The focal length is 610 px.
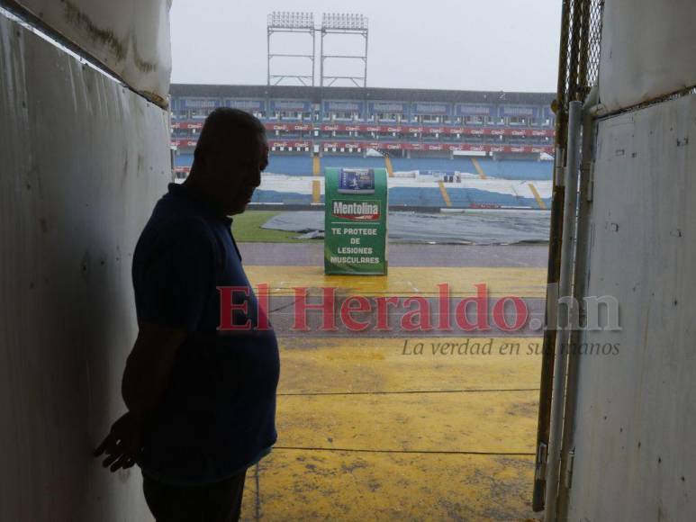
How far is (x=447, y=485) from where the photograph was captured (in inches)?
134

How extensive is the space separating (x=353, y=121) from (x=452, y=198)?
1290 cm

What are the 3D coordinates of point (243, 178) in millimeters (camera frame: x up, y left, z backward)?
(240, 305, -1786)

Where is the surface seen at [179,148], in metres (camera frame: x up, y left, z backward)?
(6.85, 10.28, -37.41)

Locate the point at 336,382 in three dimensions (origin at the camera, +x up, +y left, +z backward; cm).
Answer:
(-101, 10, -507)

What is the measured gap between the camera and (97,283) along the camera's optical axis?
5.85ft

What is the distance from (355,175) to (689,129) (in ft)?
27.5

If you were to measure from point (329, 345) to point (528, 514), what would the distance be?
3.26 metres

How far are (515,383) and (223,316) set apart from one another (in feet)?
13.2

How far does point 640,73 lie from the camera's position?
2051 millimetres

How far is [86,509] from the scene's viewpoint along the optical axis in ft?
5.49

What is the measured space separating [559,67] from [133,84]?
1.95 meters

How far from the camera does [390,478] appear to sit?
348 cm

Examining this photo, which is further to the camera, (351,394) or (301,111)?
(301,111)

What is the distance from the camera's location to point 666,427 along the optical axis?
180 centimetres

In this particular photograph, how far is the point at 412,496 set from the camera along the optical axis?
330 cm

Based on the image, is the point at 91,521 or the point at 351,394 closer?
the point at 91,521

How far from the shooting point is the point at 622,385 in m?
2.15

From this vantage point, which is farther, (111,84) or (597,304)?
(597,304)

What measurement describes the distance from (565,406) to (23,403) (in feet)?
7.16

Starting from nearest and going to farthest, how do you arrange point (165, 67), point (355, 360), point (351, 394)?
point (165, 67) → point (351, 394) → point (355, 360)

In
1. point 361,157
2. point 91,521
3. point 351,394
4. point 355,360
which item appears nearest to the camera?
point 91,521

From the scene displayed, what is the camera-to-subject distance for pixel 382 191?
32.7ft
